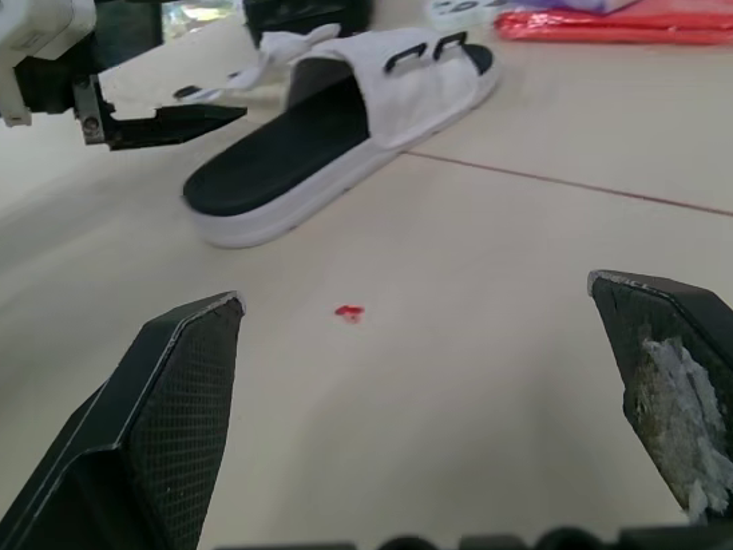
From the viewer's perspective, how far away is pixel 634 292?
84mm

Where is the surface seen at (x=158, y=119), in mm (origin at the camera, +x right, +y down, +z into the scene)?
(-117, -87, 291)

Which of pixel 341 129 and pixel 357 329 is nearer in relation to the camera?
pixel 357 329

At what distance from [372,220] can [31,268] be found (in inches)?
7.52

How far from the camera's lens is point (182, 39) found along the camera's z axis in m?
0.62

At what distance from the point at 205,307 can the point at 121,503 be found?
0.113 ft

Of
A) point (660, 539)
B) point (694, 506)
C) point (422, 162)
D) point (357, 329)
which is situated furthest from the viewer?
point (422, 162)

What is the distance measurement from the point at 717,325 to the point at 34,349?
0.27 m

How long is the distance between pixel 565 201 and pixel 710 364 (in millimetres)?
194

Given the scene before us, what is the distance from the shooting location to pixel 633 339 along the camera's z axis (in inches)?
3.34

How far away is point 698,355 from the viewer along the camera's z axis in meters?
0.07

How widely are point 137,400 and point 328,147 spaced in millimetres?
243

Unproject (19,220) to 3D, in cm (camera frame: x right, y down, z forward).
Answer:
(-22.2, -3.5, 33.4)

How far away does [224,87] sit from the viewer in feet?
1.42

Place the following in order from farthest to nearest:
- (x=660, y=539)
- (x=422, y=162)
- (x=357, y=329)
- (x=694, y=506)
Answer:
(x=422, y=162) → (x=357, y=329) → (x=694, y=506) → (x=660, y=539)

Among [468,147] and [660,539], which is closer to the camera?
[660,539]

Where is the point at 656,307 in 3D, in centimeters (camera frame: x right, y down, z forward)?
(4.4, 0.5, 7.7)

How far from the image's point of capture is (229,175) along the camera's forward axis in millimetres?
285

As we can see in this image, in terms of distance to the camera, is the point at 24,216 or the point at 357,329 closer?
the point at 357,329

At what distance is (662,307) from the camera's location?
7.5 cm

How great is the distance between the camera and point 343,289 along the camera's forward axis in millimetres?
231

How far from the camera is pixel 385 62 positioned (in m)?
0.29

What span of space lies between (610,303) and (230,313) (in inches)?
2.79
